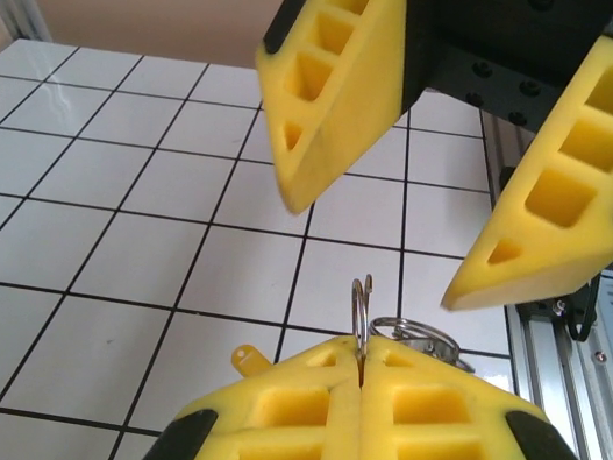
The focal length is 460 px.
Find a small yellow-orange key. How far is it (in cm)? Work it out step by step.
Pixel: (250, 358)
Endpoints: (239, 372), (258, 352)
Apparent span = sqrt((258 - 239)**2 + (372 - 352)**2) = 28 px
True span ~ 2.2 cm
Depth = focal length * true span / apparent span = 460 * 2.2 / 28 = 36.1 cm
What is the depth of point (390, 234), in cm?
48.3
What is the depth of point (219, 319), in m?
0.404
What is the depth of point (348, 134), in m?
0.123
